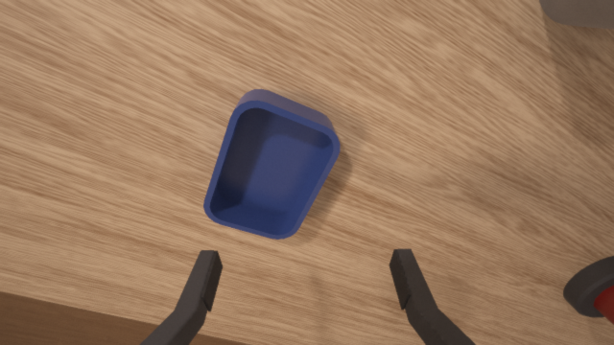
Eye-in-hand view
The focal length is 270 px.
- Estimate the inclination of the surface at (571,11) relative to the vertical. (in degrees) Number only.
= 3
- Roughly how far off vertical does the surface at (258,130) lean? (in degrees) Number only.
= 90
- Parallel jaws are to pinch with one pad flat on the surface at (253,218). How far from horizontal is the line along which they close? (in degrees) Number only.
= 0
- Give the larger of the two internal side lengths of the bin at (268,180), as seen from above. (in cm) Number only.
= 9.4
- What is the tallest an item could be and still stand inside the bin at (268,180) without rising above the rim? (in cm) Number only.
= 2.6
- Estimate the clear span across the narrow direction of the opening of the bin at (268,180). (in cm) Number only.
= 6.6
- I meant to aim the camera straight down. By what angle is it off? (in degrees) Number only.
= 30
